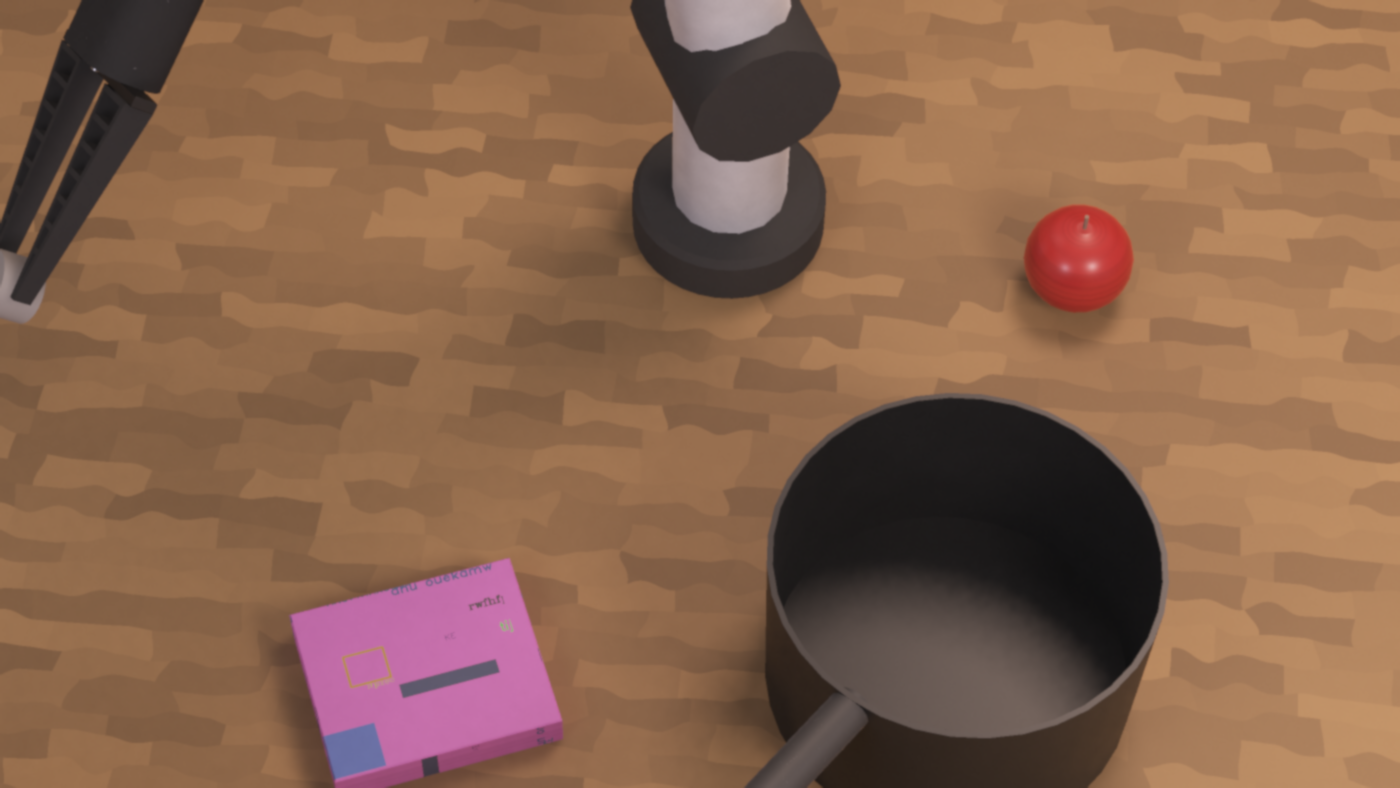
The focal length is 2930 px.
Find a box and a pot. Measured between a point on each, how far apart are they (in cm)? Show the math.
Box: pixel (426, 677), depth ≈ 151.9 cm
Pot: pixel (957, 601), depth ≈ 156.9 cm
Gap across the image ≈ 28.2 cm
Depth gap = 156.9 − 151.9 = 5.0 cm
Straight-line distance = √(gap across the image² + depth gap²) = √(28.2² + 5.0²) = 28.6 cm
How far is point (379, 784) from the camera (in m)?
1.501
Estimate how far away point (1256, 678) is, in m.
1.550
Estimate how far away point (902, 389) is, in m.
1.651
